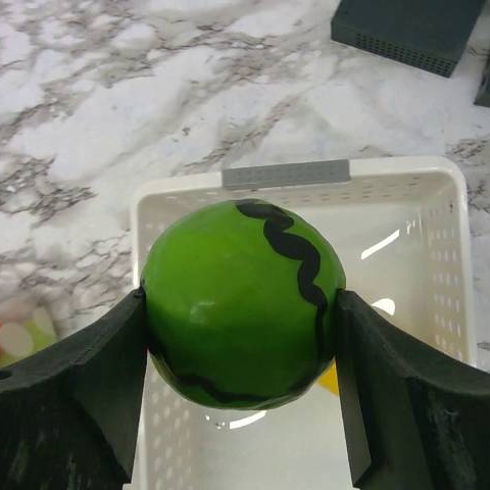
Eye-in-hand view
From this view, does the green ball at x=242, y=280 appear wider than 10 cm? no
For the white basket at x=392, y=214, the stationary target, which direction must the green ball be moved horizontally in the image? right
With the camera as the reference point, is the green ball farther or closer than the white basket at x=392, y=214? closer
